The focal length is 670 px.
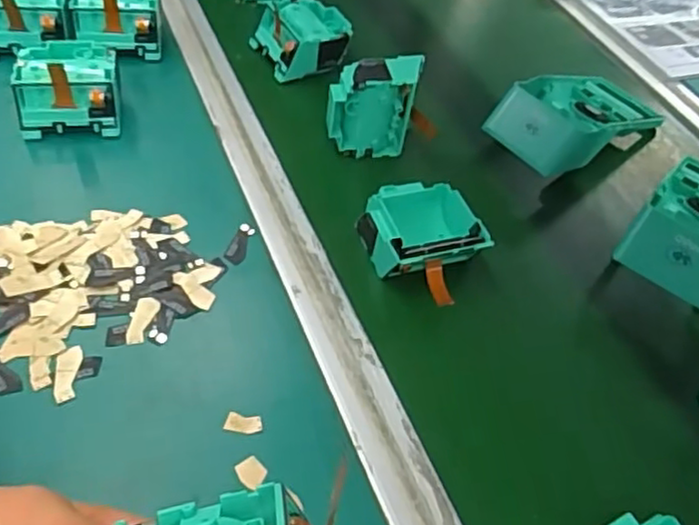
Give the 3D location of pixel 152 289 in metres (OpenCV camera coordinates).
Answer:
(-0.128, 0.017, 0.437)

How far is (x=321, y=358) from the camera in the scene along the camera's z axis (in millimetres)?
417

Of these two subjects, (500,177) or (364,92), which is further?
(500,177)

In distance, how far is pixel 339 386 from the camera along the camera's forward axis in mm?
407

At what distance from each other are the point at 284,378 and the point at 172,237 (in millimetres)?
136

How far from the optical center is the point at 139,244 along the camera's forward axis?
0.460 meters

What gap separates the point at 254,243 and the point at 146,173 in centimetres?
12.2

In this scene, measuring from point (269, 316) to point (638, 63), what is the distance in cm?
52.6

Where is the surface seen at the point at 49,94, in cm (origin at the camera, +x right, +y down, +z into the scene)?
(-22.8, -12.8, 51.0)

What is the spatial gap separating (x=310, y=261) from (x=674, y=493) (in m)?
0.270

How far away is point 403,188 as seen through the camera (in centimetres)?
50.1

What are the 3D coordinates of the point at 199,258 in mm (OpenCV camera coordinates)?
(-103, -3, 459)

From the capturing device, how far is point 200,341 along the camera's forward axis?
420 mm

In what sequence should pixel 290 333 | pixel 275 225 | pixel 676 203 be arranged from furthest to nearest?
pixel 676 203 > pixel 275 225 > pixel 290 333

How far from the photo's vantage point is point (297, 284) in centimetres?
45.6

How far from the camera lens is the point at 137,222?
1.544 ft

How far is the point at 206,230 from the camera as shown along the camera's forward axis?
0.479m

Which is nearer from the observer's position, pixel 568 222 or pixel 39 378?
pixel 39 378

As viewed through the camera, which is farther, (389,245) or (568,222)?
(568,222)

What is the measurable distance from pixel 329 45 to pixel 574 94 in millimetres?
236

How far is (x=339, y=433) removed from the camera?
0.390 metres

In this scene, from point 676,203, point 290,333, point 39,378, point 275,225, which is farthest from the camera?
point 676,203

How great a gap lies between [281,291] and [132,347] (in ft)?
0.332
